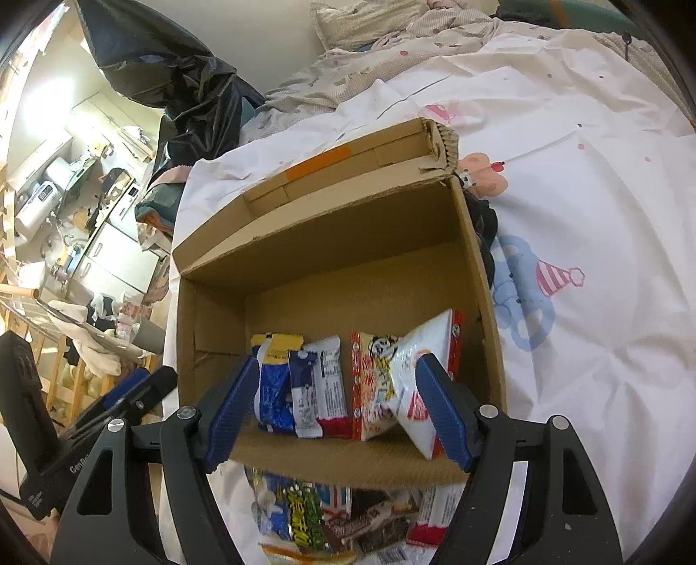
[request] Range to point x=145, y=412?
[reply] 12.1 cm
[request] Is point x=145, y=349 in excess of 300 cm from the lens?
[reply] no
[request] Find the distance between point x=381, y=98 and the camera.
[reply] 54.0 cm
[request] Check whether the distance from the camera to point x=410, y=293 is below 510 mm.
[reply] yes
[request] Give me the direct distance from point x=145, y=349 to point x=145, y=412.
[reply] 166.1 cm
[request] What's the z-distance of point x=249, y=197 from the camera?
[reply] 37.9 cm
